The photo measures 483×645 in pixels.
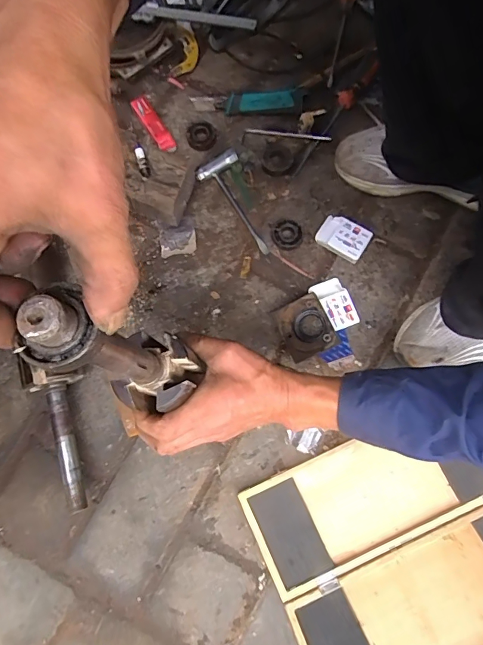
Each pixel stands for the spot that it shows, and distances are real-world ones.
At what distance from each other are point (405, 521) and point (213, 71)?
0.766 metres

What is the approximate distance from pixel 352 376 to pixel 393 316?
0.815 feet

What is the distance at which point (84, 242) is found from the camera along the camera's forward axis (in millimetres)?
179

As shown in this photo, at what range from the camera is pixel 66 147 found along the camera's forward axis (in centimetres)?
16.4

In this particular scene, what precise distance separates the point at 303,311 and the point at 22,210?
46.4 centimetres

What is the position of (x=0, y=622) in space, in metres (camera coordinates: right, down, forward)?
(-0.318, 0.395, 0.545)

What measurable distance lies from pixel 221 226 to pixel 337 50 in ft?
1.223

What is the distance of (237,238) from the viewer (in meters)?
0.649

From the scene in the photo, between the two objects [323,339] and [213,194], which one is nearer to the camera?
[323,339]

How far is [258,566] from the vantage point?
21.57 inches

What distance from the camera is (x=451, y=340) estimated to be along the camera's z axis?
1.814ft

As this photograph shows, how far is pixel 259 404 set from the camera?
395mm

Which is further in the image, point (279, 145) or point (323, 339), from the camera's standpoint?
point (279, 145)

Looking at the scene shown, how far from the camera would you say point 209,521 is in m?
0.562

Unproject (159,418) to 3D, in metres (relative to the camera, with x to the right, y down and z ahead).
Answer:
(-0.072, 0.085, 0.364)

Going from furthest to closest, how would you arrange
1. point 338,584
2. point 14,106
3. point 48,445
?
point 48,445 → point 338,584 → point 14,106

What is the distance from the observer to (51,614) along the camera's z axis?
0.549 m

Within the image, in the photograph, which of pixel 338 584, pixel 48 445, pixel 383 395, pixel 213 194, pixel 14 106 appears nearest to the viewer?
pixel 14 106

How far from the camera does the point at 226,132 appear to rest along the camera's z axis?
27.21 inches

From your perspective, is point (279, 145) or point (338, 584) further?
point (279, 145)

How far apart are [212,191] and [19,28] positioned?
1.674 ft

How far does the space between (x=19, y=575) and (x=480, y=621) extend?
58.8 cm

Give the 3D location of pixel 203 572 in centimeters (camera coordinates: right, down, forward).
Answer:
(-5.0, 33.2, 55.0)
